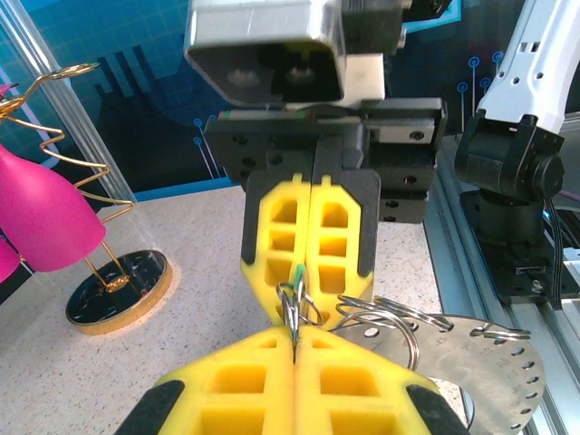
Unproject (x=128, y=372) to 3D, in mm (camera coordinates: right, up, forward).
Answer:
(-187, -181, 405)

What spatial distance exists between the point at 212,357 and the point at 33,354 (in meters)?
0.545

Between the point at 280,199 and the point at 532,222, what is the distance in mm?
352

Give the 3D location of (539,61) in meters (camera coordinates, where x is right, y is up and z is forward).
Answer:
(0.220, 0.137, 0.307)

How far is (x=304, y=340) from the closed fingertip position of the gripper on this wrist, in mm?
14

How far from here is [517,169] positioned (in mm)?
317

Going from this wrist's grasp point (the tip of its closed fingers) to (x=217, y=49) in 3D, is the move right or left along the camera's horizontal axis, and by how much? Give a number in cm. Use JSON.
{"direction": "left", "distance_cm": 2.0}

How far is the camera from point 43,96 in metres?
0.728

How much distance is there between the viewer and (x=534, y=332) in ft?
1.042

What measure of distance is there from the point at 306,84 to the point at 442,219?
1.405 feet

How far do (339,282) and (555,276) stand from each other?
319mm

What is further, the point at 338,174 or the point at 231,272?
the point at 231,272

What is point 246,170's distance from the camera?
0.165 metres

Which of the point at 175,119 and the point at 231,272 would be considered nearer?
the point at 231,272

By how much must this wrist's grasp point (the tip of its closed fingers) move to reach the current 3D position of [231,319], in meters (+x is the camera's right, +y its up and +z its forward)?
(-0.073, -0.091, 0.340)

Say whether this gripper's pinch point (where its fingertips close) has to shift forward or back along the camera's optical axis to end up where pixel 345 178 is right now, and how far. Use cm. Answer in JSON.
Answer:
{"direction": "forward", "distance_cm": 3.9}

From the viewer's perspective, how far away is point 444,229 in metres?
0.464

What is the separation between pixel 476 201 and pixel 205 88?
536mm

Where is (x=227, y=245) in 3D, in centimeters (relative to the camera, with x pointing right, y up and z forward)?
(-10.2, -4.5, 57.0)

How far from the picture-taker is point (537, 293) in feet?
1.115

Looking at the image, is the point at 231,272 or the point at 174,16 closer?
the point at 231,272

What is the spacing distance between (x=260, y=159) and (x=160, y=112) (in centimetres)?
68.0

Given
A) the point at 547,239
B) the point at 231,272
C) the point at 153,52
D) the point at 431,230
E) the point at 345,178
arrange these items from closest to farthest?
the point at 345,178 < the point at 547,239 < the point at 431,230 < the point at 231,272 < the point at 153,52

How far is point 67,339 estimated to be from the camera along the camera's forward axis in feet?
1.578

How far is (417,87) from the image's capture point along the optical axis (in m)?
0.628

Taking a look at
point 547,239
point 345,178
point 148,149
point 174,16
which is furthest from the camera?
point 148,149

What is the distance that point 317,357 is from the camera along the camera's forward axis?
73 mm
